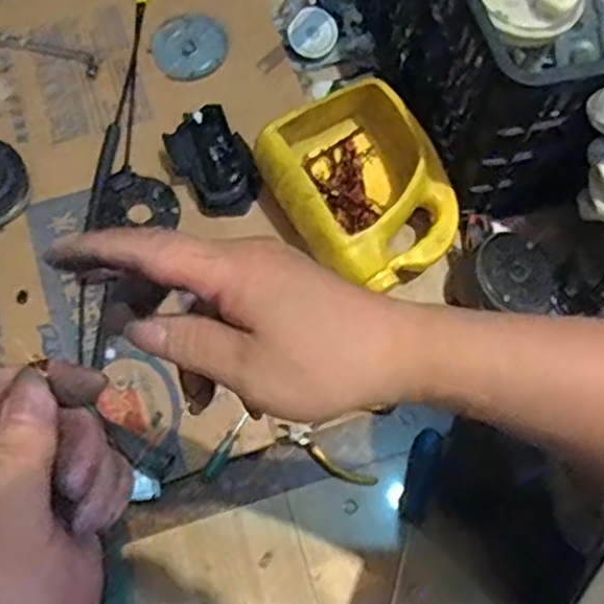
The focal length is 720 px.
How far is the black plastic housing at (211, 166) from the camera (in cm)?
83.6
